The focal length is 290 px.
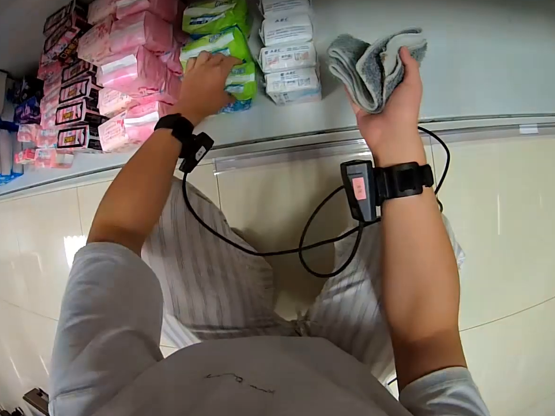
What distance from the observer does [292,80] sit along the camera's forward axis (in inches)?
19.20

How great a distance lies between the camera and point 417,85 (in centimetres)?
29.0

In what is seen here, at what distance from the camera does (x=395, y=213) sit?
30.2cm

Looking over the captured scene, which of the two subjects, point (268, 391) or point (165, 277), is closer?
point (268, 391)

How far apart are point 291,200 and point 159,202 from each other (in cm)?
42.1

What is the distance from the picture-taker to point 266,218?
77.0cm

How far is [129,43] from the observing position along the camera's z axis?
412 millimetres

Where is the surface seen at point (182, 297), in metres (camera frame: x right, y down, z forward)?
(-0.147, 0.141, 0.419)

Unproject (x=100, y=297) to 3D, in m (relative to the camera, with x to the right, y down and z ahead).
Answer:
(-0.160, 0.085, 0.221)

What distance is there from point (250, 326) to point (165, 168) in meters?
0.310

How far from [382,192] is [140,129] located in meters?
0.478

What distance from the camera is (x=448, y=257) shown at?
0.927ft

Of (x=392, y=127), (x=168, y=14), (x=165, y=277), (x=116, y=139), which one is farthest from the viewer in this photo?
(x=116, y=139)

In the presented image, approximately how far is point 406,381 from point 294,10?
635 millimetres

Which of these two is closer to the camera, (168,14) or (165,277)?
(165,277)

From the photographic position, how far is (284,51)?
18.95 inches

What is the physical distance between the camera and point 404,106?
0.944 ft

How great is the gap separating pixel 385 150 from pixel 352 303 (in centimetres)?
22.1

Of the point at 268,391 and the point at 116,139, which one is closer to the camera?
the point at 268,391

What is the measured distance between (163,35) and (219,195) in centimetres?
45.8

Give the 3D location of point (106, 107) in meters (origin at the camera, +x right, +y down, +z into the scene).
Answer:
(-0.412, -0.233, 0.578)

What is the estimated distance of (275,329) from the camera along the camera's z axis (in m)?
0.541

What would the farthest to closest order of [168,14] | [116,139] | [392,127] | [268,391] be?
[116,139] → [168,14] → [392,127] → [268,391]
